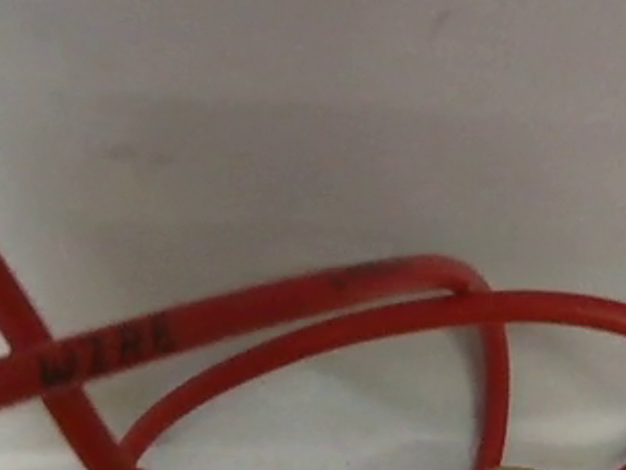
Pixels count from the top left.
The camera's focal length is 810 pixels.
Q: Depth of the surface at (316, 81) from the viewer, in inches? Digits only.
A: 3.4
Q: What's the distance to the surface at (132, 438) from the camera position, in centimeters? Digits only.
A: 10.2
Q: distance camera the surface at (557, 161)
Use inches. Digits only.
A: 3.7
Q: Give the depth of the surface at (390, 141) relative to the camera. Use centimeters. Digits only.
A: 9.1
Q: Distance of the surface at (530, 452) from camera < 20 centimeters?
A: Yes.
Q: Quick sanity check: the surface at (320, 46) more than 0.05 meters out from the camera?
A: Yes.
